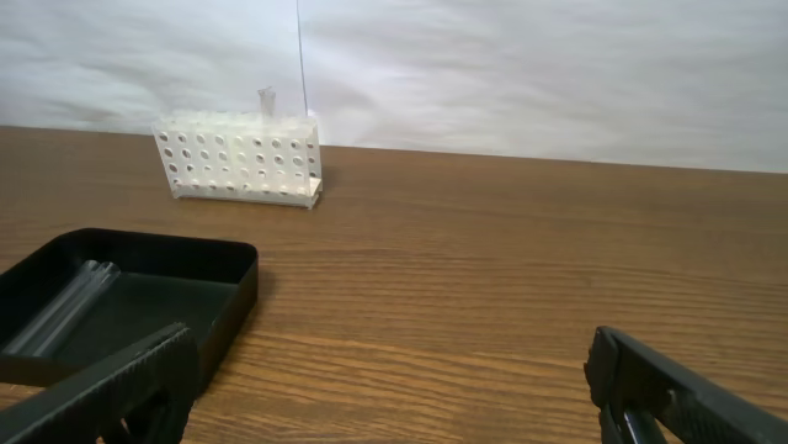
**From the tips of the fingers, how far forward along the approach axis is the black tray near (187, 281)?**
218 millimeters.

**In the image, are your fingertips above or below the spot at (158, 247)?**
Below.

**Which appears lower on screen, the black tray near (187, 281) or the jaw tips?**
The jaw tips.

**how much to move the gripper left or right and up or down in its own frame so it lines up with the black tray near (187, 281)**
Left by 189 millimeters and down by 142 millimeters.

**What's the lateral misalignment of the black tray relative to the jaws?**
Left by 189 millimeters.

